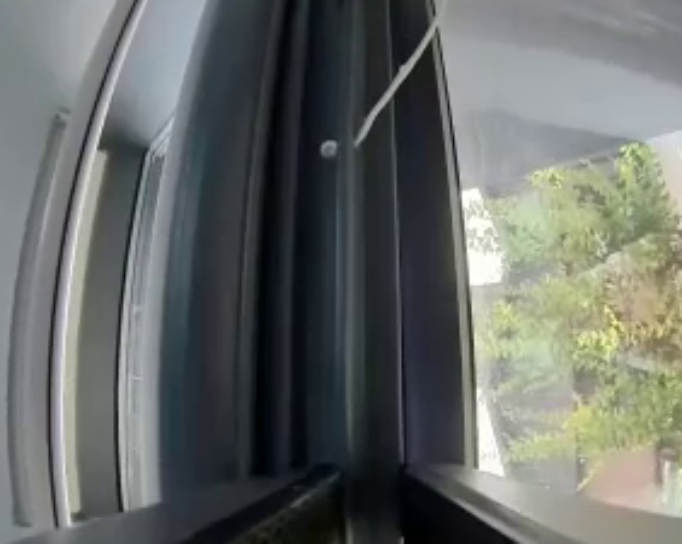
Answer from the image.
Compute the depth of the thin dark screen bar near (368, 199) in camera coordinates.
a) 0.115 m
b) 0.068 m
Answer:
a
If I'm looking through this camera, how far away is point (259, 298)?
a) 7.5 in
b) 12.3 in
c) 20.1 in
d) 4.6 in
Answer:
d
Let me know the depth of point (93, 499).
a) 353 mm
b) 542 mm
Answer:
b
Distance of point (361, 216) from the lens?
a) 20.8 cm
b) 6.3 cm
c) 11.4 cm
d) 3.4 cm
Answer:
c
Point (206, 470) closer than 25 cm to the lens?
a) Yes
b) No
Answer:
a
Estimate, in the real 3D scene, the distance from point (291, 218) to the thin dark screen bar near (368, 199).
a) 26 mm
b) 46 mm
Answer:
a
